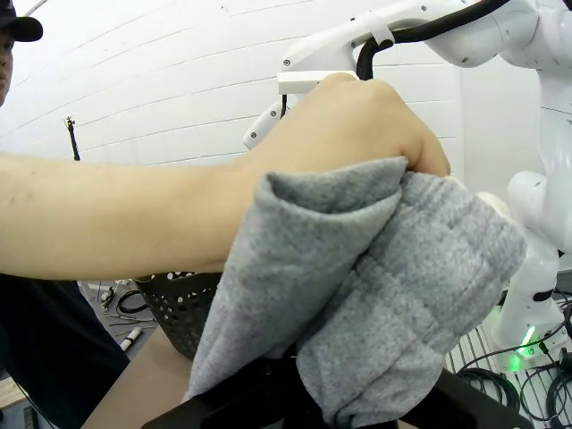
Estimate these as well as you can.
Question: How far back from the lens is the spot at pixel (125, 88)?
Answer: Roughly 185.4 centimeters.

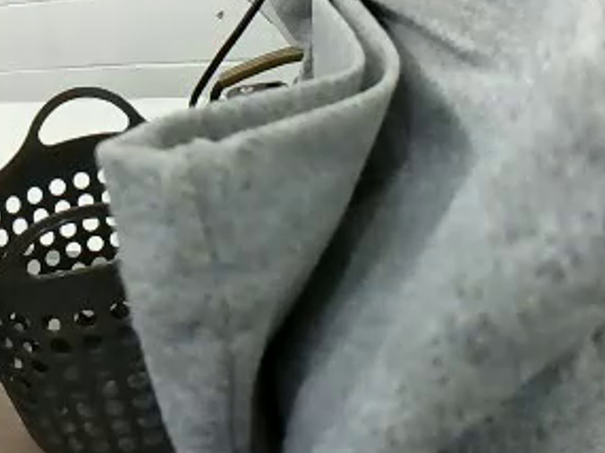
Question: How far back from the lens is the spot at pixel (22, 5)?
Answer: Roughly 192.9 centimeters.

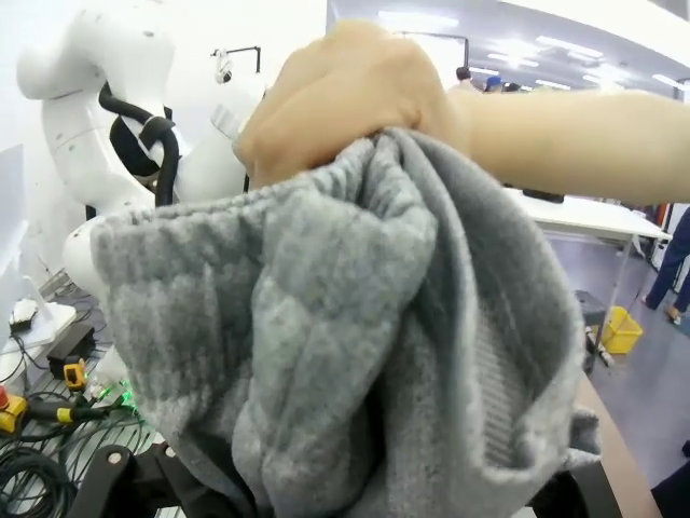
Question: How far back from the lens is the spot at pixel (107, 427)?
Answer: Roughly 60.9 centimeters.

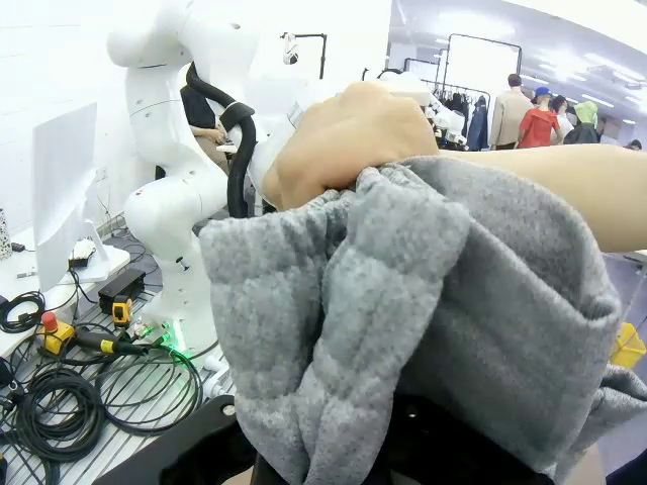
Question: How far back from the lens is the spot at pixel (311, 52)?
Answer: Roughly 230.2 centimeters.

